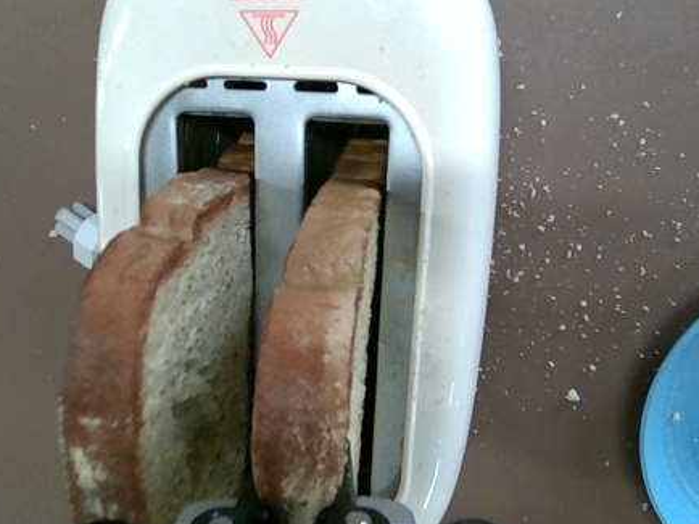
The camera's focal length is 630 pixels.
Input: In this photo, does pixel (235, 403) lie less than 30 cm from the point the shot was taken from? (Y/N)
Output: Y
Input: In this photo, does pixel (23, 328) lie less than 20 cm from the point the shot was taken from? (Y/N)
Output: N
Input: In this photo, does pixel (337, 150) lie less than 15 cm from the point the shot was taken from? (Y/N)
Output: N
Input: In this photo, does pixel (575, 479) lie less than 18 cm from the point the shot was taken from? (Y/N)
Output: N
